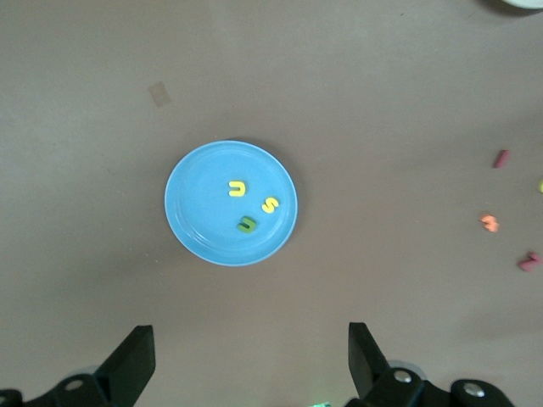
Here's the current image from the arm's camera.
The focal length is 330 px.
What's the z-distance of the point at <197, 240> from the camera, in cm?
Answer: Around 52.2 cm.
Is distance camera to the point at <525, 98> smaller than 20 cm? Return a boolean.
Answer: False
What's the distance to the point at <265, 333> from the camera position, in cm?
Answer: Around 59.9 cm.
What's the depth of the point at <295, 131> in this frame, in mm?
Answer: Around 481 mm.
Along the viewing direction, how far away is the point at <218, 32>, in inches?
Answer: Around 17.2 in.
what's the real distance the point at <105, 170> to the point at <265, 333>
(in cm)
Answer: Around 38.8 cm.
